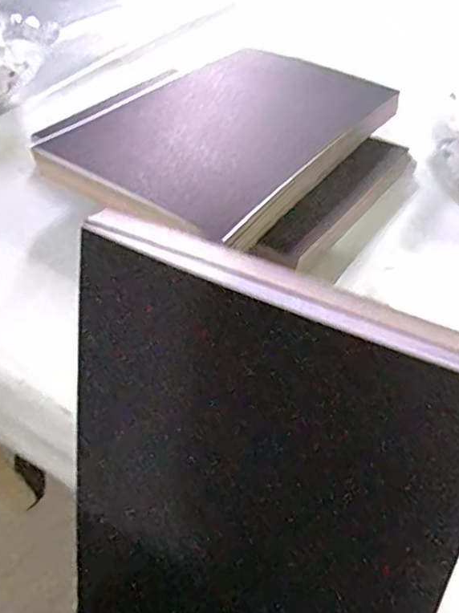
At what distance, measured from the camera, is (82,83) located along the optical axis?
845 millimetres

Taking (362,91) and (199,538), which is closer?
(199,538)

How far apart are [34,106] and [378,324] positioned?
2.251 ft

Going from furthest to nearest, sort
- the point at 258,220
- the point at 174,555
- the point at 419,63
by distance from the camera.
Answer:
the point at 419,63
the point at 258,220
the point at 174,555

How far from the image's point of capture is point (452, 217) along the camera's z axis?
601 mm

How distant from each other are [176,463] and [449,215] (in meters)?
0.40

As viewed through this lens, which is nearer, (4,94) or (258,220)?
(258,220)

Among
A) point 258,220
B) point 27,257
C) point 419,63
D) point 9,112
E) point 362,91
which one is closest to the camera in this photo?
point 258,220

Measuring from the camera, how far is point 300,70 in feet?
2.38

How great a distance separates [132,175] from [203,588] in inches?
14.43

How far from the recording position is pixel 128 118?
2.044 ft

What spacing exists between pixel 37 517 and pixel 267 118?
996 millimetres

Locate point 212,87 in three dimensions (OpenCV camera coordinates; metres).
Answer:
(-0.021, -0.264, 0.666)

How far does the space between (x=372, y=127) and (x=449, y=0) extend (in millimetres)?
565

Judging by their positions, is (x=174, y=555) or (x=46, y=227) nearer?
(x=174, y=555)

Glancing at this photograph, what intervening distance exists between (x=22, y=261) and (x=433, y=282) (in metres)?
0.41

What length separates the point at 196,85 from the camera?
26.48 inches

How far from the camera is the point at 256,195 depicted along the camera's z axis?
531 mm

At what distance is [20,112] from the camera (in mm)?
773

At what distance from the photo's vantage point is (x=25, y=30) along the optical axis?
2.338 ft

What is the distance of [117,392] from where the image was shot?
39.1 centimetres

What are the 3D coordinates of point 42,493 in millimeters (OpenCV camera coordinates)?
(-385, 384, 1227)

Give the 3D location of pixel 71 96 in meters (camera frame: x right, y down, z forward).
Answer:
(-0.229, -0.304, 0.812)
